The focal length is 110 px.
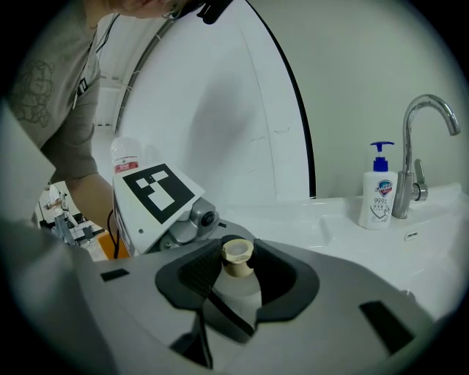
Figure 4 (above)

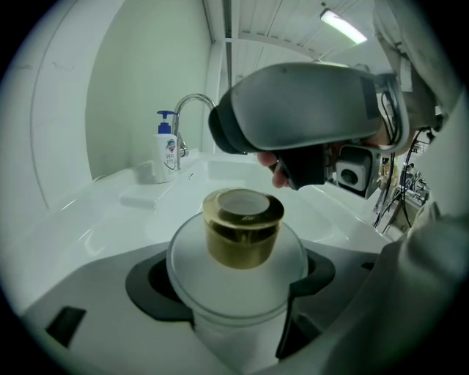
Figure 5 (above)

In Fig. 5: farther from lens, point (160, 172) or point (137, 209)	point (160, 172)
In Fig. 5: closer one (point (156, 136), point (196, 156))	point (156, 136)
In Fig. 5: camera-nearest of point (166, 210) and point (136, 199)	point (136, 199)
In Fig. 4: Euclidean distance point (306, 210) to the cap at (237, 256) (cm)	23.5
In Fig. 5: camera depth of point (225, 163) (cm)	66.2
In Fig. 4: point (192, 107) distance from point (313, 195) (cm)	62.4
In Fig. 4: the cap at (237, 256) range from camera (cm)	10.1
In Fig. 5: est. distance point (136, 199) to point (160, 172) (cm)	8.5
